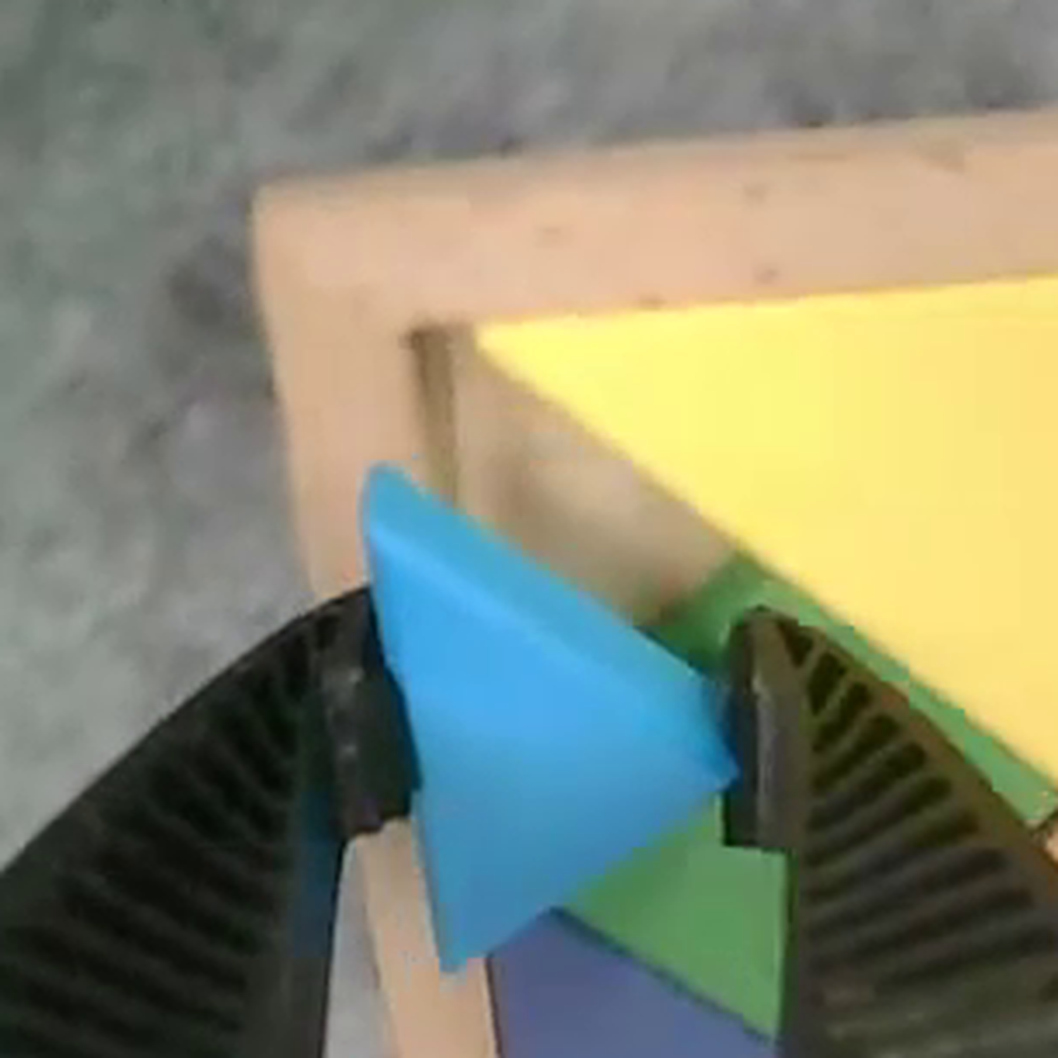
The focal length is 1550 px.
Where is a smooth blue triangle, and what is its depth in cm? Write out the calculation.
Location: (572, 748)
Edge pixels: (410, 719), (689, 668)
Span in the image = sqrt((689 - 410)**2 + (719 - 668)**2) = 284 px
True span ~ 2.1 cm
Distance from the camera = focal length * true span / span in the image = 1550 * 2.1 / 284 = 11.5 cm
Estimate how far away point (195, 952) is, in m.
0.088
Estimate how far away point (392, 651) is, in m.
0.114
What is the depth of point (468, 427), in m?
0.123
